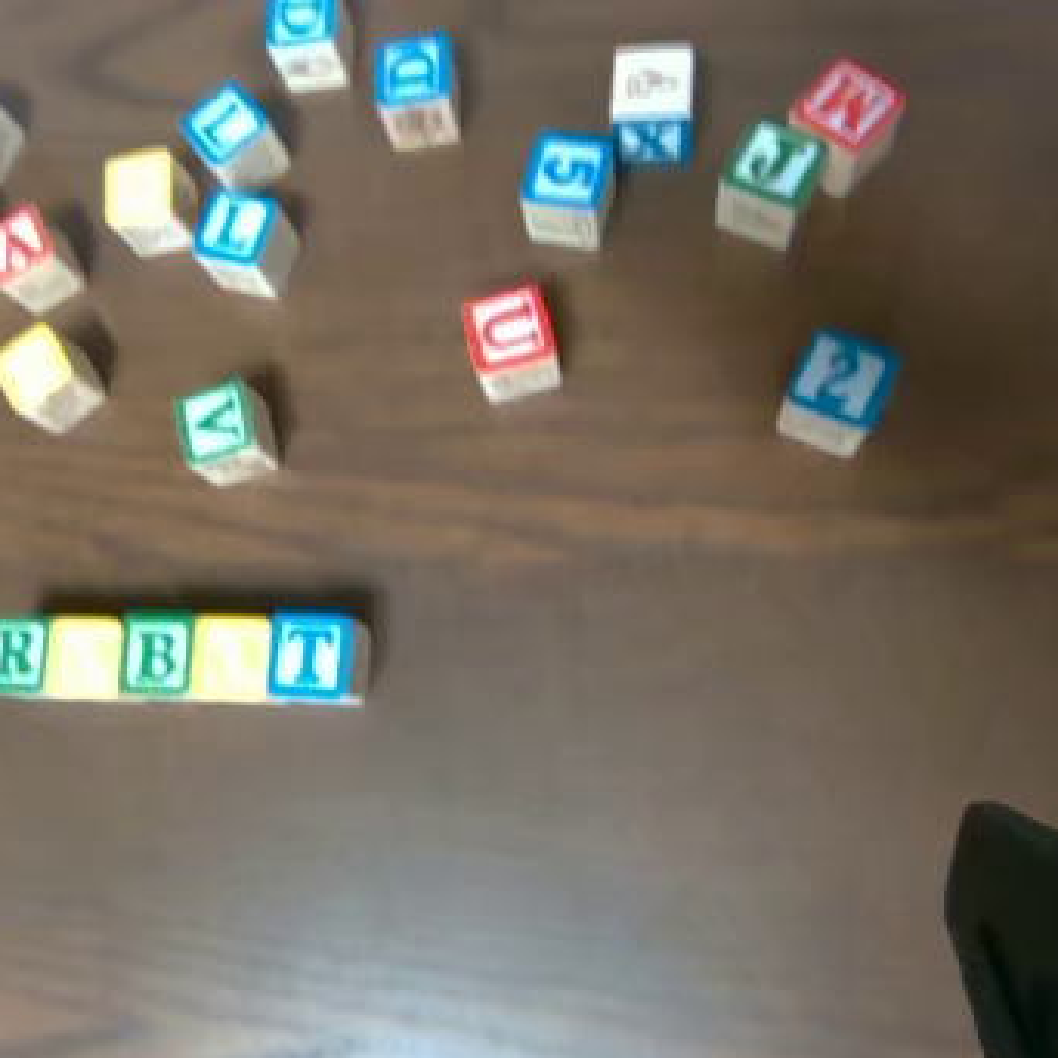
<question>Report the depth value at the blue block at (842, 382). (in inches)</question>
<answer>13.5 inches</answer>
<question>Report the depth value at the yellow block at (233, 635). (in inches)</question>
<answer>14.7 inches</answer>
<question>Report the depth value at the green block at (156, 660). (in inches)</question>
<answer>14.9 inches</answer>
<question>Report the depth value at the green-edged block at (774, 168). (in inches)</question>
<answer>14.3 inches</answer>
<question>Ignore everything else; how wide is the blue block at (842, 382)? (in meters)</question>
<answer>0.030 meters</answer>
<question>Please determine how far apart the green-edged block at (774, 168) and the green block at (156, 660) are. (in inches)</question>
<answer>11.5 inches</answer>
